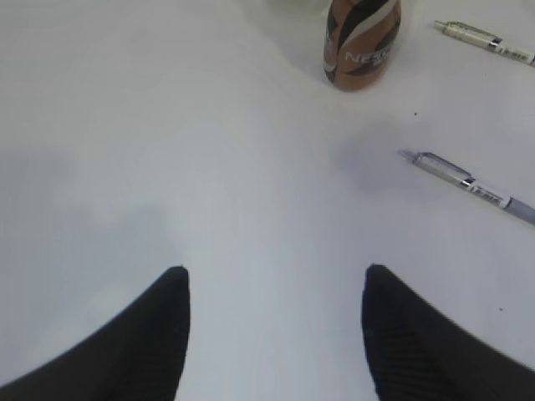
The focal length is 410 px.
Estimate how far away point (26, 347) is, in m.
0.355
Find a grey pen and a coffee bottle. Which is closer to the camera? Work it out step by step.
Grey pen: pixel (431, 163), depth ~ 36.0 cm
Coffee bottle: pixel (363, 27), depth ~ 29.9 cm
Depths: 29.9 < 36.0
Answer: coffee bottle
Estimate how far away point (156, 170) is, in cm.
38.5
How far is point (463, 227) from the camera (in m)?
0.352
